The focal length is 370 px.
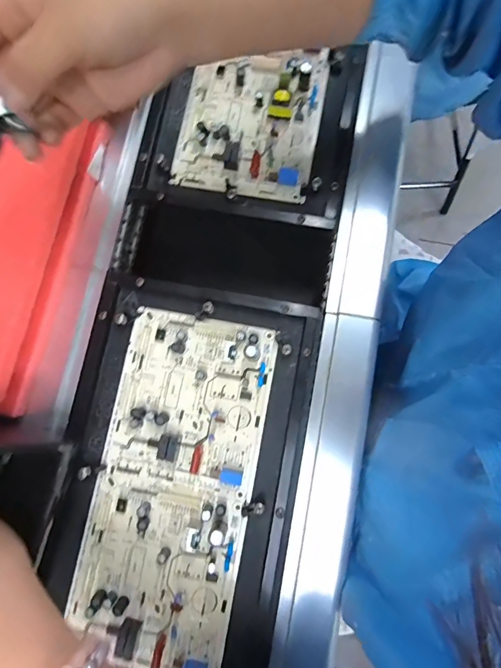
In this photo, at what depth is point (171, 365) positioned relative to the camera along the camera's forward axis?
0.328 meters

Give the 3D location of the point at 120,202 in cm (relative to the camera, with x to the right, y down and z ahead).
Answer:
(-12.3, -12.5, 35.3)

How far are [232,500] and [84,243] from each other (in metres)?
0.261

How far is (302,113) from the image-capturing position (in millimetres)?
359

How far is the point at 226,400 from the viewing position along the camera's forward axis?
0.321m

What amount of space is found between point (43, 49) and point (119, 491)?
0.301m

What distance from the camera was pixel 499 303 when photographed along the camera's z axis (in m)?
0.234

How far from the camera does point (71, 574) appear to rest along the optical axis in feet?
1.003

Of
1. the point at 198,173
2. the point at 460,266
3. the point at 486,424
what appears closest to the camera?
the point at 486,424

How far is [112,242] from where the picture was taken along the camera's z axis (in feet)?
1.151

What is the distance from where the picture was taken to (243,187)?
34.9 centimetres

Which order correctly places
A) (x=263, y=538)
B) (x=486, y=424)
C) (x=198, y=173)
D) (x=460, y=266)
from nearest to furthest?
(x=486, y=424) < (x=460, y=266) < (x=263, y=538) < (x=198, y=173)

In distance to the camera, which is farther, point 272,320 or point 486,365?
point 272,320

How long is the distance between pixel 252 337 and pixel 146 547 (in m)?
0.193

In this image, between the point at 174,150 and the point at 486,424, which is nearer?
the point at 486,424

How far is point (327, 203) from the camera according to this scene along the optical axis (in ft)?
1.110

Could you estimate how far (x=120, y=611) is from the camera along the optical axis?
28.7 centimetres

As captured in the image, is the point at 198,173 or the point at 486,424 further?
the point at 198,173

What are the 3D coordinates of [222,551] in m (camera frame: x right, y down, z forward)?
(-0.023, 0.176, 0.301)

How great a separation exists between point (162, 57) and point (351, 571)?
380 mm

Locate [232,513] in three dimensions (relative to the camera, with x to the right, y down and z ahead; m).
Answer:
(-0.015, 0.147, 0.306)

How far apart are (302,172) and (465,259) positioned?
166 millimetres

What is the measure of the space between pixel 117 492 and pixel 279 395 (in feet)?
0.516
